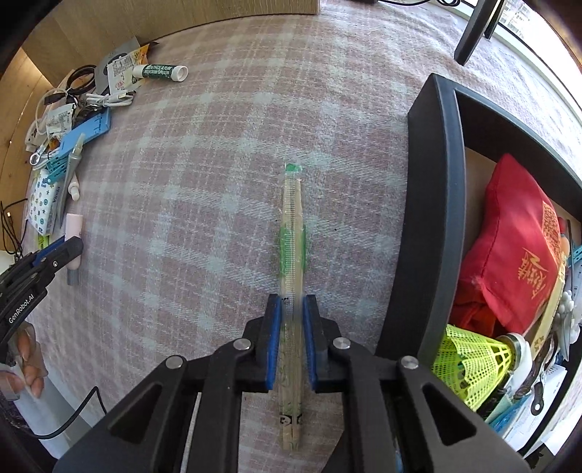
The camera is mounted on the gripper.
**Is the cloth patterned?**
Yes, the cloth has a checked pattern.

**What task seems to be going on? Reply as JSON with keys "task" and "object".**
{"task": "picking up or positioning an item with a gripper", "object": "long clear strip with green parts"}

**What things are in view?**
A checked cloth, black gripper jaws with blue tips, a long clear strip with green parts, a black box of assorted items, a small pile of clutter, another black gripper, and part of a hand.

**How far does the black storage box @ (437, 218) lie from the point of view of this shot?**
3.2 inches

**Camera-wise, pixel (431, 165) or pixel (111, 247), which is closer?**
pixel (431, 165)

